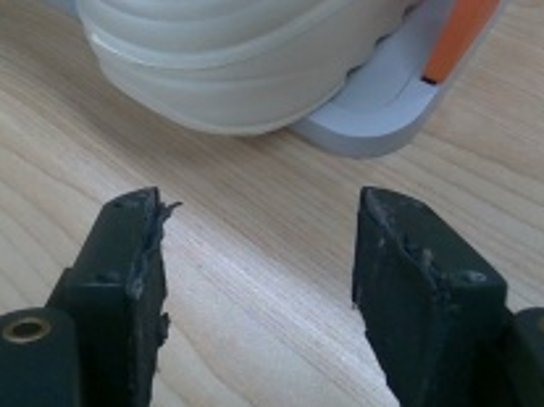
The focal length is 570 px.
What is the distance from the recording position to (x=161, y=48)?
5.75 inches

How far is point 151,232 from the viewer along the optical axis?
0.294ft

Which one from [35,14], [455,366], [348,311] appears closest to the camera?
[455,366]

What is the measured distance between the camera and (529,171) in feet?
0.600

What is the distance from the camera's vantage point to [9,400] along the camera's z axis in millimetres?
56

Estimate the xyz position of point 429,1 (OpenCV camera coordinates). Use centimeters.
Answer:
(5.3, -6.9, 20.1)

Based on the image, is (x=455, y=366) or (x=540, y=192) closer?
(x=455, y=366)

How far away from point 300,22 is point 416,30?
6.3 centimetres

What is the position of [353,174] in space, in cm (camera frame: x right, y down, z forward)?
(2.6, -0.9, 18.8)

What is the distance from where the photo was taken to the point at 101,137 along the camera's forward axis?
0.667 ft

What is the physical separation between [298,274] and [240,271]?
1.8cm

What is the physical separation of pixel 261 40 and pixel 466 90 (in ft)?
0.277

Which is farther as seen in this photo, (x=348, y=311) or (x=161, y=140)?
(x=161, y=140)

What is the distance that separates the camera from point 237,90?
0.157m

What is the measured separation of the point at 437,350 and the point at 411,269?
12mm

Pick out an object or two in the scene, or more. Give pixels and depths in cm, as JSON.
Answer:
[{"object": "beige clog", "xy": [250, 35], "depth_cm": 14.5}]

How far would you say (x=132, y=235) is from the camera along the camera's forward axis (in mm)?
86

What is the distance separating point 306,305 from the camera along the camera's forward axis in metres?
0.171
